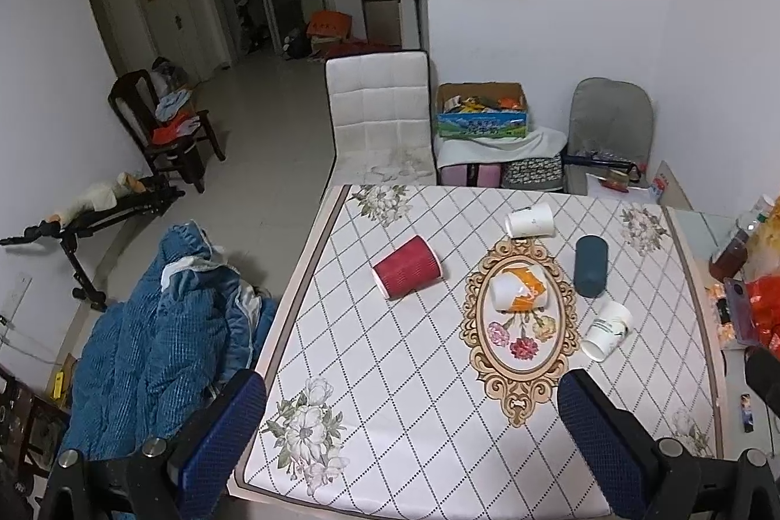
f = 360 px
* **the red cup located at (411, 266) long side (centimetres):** 11
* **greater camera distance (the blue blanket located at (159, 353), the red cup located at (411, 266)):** blue blanket
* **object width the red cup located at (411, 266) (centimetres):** 8
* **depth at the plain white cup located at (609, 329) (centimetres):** 53
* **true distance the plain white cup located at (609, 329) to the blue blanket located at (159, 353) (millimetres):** 1134
